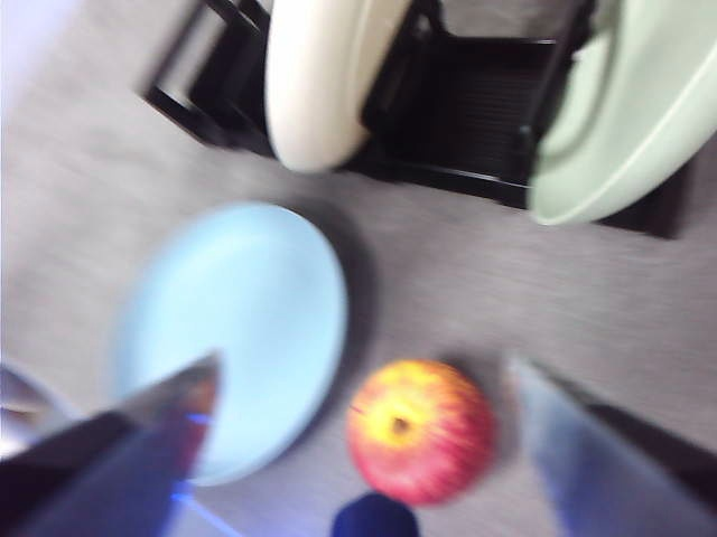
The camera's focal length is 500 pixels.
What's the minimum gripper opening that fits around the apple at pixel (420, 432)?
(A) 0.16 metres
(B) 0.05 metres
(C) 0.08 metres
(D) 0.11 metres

(C)

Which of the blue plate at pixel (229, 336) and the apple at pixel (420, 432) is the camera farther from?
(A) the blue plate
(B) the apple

(A)

